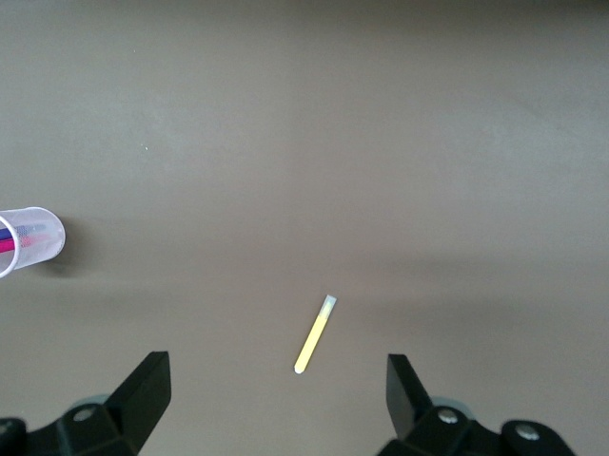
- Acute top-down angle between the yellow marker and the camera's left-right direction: 66°
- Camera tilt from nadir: 6°
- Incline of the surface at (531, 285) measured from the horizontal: 0°
